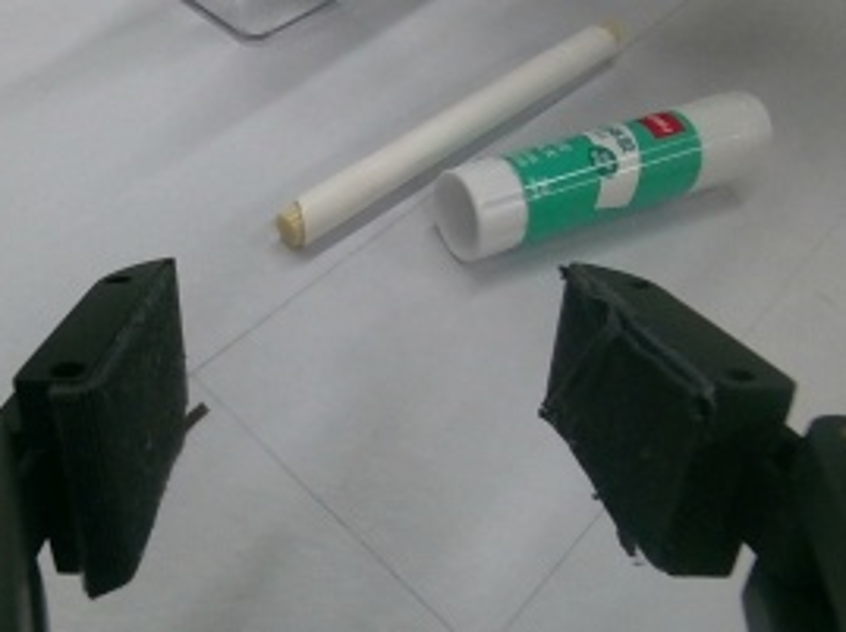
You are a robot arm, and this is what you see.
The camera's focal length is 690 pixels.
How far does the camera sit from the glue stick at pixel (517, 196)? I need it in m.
Around 0.174 metres

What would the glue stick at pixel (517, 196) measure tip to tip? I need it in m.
Around 0.098 metres

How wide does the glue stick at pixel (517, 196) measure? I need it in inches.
Around 0.9 inches

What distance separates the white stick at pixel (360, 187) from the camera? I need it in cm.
Around 19.2 centimetres

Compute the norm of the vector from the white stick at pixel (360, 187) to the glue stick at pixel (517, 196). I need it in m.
Around 0.044 metres

